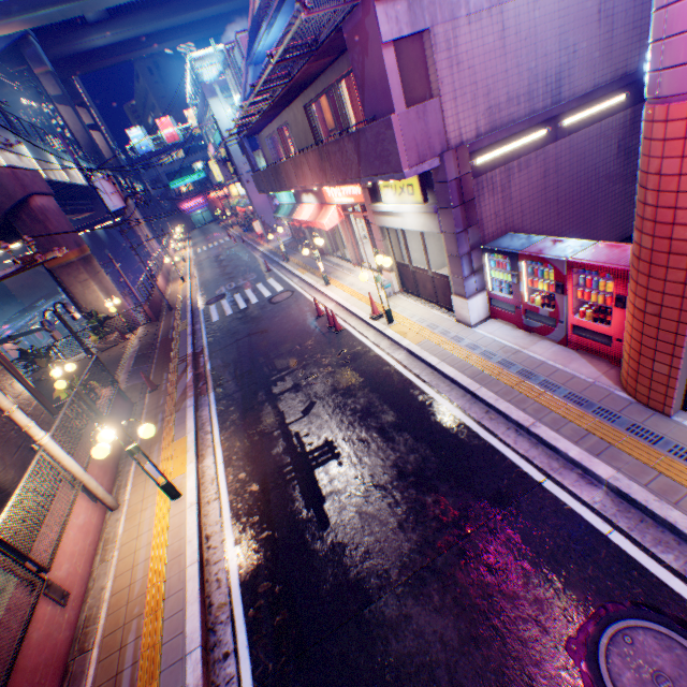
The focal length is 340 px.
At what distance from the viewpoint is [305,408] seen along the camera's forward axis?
30.1ft

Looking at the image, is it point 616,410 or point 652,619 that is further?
point 616,410

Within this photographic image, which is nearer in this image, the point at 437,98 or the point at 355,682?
the point at 355,682

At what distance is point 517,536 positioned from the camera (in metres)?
5.00

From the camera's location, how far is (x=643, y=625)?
385cm

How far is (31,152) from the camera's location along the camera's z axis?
70.0ft

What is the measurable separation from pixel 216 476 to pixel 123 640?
124 inches

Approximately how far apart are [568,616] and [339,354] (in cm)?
792

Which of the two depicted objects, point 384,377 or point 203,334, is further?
point 203,334

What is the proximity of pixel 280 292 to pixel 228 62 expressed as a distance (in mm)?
18187

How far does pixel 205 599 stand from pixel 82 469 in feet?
13.1

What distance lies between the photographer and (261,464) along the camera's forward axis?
7953 millimetres

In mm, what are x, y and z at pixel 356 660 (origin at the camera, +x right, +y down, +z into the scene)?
(172, 4073, 4410)

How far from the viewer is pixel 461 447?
6.58m

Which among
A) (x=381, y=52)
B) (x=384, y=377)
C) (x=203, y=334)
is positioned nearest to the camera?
(x=381, y=52)

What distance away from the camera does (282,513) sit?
21.8 ft

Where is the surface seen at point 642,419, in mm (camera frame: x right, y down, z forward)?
(4913, 1244, 5645)

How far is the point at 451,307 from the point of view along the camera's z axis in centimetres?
1026

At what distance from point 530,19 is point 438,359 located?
747 centimetres

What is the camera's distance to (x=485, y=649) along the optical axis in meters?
4.10

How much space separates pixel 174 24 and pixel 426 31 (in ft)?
182

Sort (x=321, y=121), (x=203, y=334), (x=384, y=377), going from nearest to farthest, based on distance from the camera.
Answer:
(x=384, y=377) → (x=321, y=121) → (x=203, y=334)

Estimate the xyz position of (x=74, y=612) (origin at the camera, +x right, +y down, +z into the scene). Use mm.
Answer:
(-4584, 4584, 5855)
